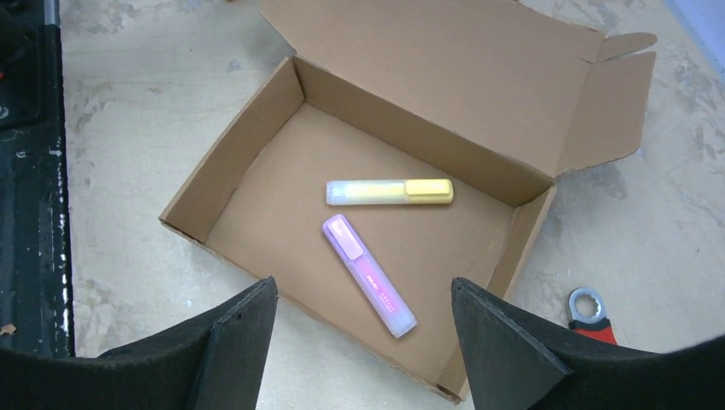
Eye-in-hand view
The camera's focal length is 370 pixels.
Is the yellow highlighter at (x=366, y=191) within a radius of 500 mm around the gripper fingertips? (yes/no)
yes
Robot, how far forward along the gripper's pointing direction is the purple highlighter at (x=391, y=307) from your fingertips? Reply in plain English.
Approx. 69 mm.
Does the purple highlighter at (x=391, y=307) appear on the right-hand side relative to the gripper? (yes/no)
yes
Distance between end-effector fingertips and the red-handled wrench? Reply in plain English.
Close to 260 mm.
